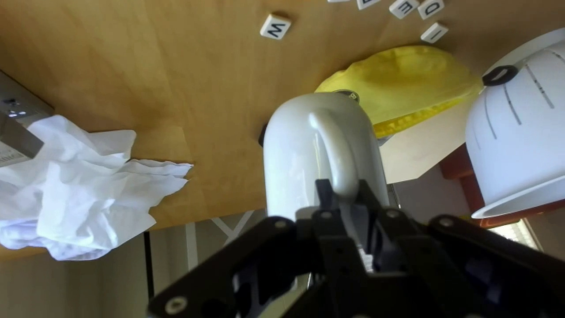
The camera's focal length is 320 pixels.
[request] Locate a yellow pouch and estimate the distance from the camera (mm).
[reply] <397, 84>, 305 mm
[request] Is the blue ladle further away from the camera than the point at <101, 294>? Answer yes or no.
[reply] I don't see the blue ladle anywhere in the frame.
